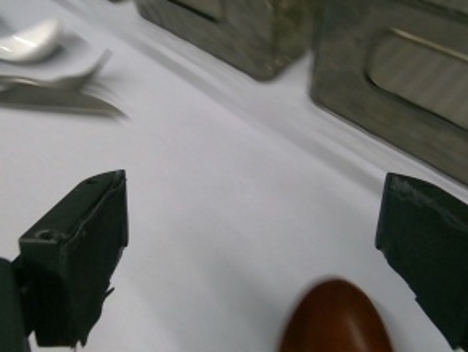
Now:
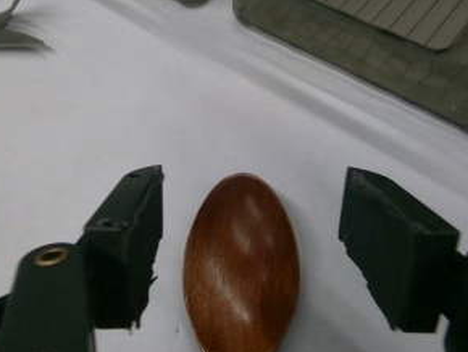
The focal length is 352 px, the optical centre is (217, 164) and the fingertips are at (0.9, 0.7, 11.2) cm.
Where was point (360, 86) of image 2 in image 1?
[442, 178]
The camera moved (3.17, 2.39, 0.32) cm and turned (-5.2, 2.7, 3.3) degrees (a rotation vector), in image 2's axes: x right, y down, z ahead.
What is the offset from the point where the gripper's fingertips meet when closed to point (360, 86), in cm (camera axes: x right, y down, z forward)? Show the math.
Same point in image 1: (442, 178)
Lens distortion: small
Without the rotation = (442, 178) rotated by (5.2, -2.7, -3.3) degrees = (419, 134)
Disparity in x = 419 - 360 = 59 px
Pixels from centre = 419 - 217 = 202 px
Depth = (focal length * move right - pixels from centre * move ahead) / disparity = (352 * 3.17 - 202 * 0.32) / 59 = (1115.84 - 64.64) / 59 = 1051.2 / 59 = 17.8 cm
Right of the camera = (x - centre x) * depth / focal length = (360 - 217) * 17.8 / 352 = 7.2 cm
Down from the camera = (y - centre y) * depth / focal length = (86 - 164) * 17.8 / 352 = -3.9 cm
From the fingertips = (right, down, depth) - fingertips = (7.2, -3.9, 17.8) - (0.9, 0.7, 11.2) = (6.3, -4.6, 6.6) cm
Between the fingers? no
